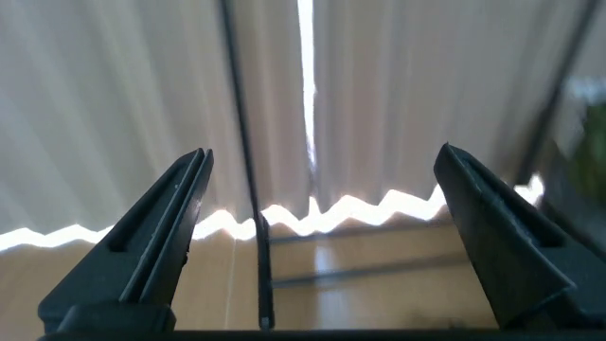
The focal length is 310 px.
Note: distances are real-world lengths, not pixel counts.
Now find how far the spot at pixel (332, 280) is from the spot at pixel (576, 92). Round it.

83cm

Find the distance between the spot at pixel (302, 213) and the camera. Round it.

106cm

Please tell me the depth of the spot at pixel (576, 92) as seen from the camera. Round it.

81cm

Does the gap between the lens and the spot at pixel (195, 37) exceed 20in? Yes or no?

Yes

